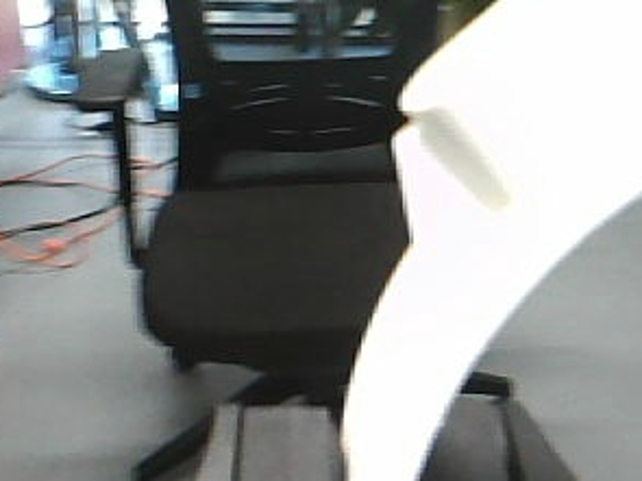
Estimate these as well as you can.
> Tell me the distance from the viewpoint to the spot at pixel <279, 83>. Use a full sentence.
The z-distance from the camera to the spot at pixel <279, 83> is 1.73 metres.
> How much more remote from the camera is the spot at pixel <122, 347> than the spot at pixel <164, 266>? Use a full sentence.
The extra depth of the spot at pixel <122, 347> over the spot at pixel <164, 266> is 0.54 metres.
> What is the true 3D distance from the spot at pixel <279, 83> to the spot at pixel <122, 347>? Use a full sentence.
The distance of the spot at pixel <279, 83> from the spot at pixel <122, 347> is about 0.62 metres.
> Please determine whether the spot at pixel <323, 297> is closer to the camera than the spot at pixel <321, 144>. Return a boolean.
true
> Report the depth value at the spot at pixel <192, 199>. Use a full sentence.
Seen from the camera, the spot at pixel <192, 199> lies at a depth of 1.68 metres.
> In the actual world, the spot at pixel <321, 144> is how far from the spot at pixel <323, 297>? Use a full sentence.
The spot at pixel <321, 144> and the spot at pixel <323, 297> are 0.43 metres apart.
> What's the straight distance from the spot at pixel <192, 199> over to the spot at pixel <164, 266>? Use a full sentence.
The 3D distance between the spot at pixel <192, 199> and the spot at pixel <164, 266> comes to 0.21 metres.
